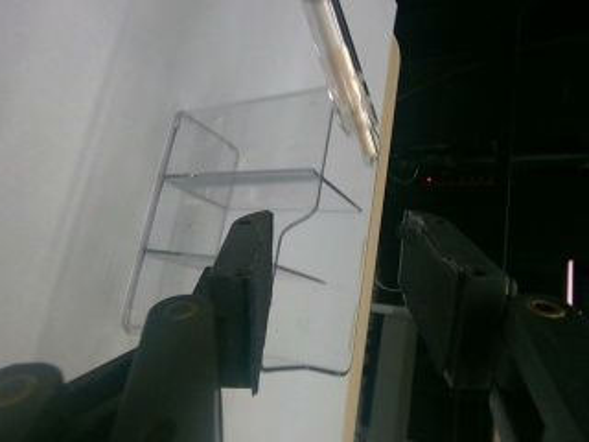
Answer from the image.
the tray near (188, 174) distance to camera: 236 millimeters.
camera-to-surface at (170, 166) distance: 225 millimeters.
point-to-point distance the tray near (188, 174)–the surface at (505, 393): 201 millimeters.
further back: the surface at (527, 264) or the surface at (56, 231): The surface at (527, 264).
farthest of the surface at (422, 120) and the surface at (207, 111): The surface at (422, 120).
